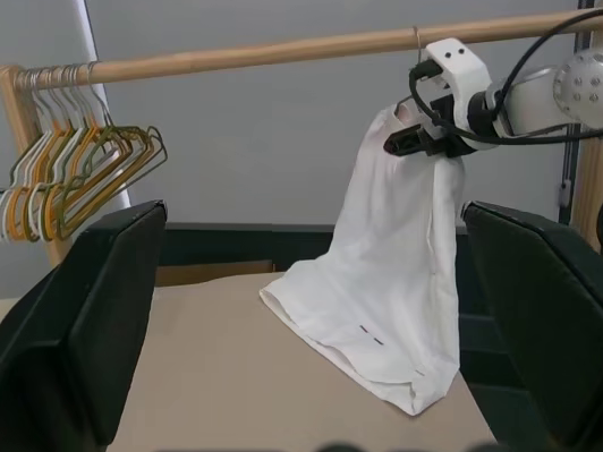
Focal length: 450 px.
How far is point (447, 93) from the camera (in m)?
0.436
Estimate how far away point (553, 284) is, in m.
0.072
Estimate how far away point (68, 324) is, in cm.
6.1
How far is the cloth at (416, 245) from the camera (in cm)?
47.6
